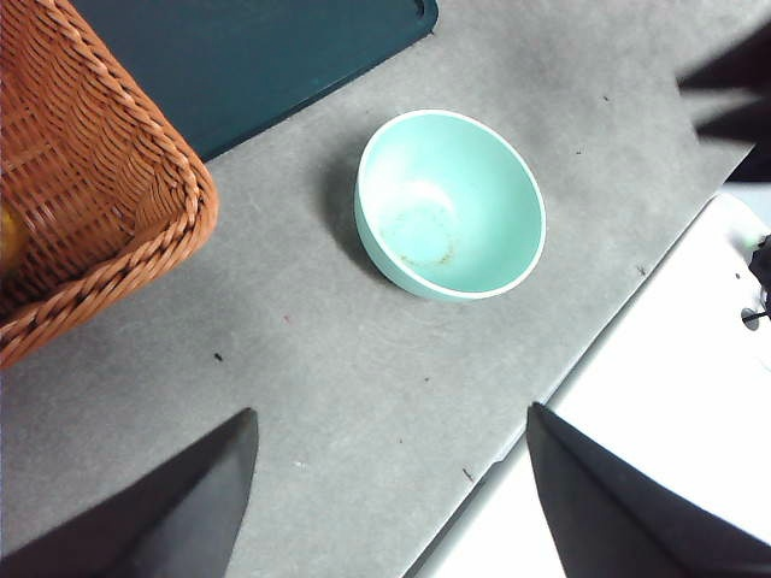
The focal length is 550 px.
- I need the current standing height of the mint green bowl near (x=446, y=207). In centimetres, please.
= 5.5
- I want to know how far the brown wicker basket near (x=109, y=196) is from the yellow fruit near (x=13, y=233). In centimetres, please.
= 6.2
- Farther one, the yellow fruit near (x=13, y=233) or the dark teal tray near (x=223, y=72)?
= dark teal tray
